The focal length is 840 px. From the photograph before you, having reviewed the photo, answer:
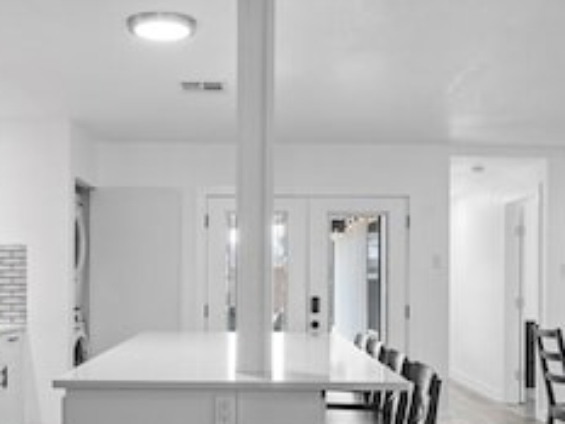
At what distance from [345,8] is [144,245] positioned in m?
3.78

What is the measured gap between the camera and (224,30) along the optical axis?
13.0 feet

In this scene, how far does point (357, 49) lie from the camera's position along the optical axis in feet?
14.1

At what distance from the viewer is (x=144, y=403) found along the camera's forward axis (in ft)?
9.31

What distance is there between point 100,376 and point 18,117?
11.9 ft

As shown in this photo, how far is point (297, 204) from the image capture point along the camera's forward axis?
7.10 m

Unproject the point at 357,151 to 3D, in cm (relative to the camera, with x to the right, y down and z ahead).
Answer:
(62, -50, 715)

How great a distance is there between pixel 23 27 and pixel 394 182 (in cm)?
390

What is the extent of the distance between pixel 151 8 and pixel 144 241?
3.57 metres

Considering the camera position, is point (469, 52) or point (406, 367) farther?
point (469, 52)

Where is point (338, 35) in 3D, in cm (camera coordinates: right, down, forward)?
(26, -83, 406)

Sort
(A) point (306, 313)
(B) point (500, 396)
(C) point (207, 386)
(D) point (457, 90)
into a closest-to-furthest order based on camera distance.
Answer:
1. (C) point (207, 386)
2. (D) point (457, 90)
3. (A) point (306, 313)
4. (B) point (500, 396)

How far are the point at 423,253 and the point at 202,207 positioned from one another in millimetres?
1887

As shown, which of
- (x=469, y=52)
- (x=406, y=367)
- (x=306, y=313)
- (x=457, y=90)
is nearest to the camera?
(x=406, y=367)

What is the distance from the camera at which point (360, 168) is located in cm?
714

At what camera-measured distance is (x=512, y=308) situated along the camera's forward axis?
856 cm

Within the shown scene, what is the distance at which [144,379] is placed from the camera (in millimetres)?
2832

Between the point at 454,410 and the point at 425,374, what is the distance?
489 centimetres

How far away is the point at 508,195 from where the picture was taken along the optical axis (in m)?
9.10

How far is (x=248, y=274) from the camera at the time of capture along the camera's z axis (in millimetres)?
3150

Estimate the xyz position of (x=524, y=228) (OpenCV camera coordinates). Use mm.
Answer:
(2445, 188, 8600)

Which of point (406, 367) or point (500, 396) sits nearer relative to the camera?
point (406, 367)

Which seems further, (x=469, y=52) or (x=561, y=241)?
(x=561, y=241)
